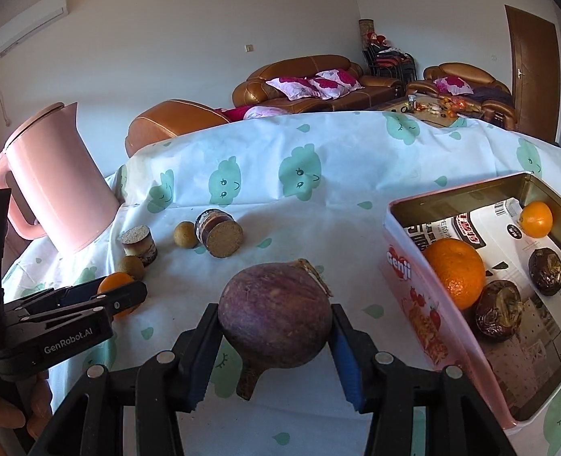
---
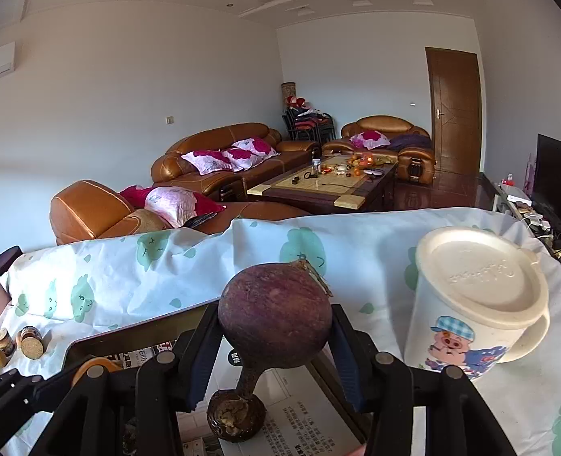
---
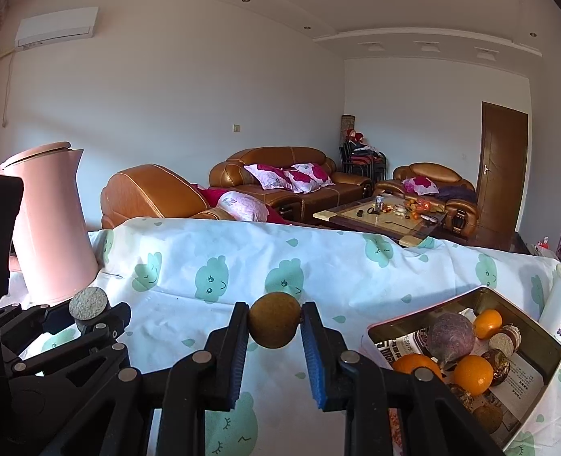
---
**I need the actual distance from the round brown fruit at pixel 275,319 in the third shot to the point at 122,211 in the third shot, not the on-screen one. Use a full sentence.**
Going straight from the round brown fruit at pixel 275,319 in the third shot to the point at 122,211 in the third shot covers 155 centimeters.

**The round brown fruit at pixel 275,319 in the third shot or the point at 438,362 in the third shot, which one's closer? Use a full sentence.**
Of the round brown fruit at pixel 275,319 in the third shot and the point at 438,362 in the third shot, the one nearer the lens is the round brown fruit at pixel 275,319 in the third shot.

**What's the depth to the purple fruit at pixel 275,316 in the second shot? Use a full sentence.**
Relative to the camera, the purple fruit at pixel 275,316 in the second shot sits at a depth of 9 centimeters.

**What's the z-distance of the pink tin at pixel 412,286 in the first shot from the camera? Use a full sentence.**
The camera is separated from the pink tin at pixel 412,286 in the first shot by 12 centimeters.

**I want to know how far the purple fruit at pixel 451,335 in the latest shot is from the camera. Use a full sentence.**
The purple fruit at pixel 451,335 in the latest shot sits 16 centimeters from the camera.

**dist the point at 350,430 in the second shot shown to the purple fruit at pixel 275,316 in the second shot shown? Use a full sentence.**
The point at 350,430 in the second shot shown and the purple fruit at pixel 275,316 in the second shot shown are 11 centimeters apart.

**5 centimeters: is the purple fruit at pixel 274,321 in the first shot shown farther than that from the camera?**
yes

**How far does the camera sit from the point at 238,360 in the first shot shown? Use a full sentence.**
From the lens, the point at 238,360 in the first shot shown is about 13 centimeters away.

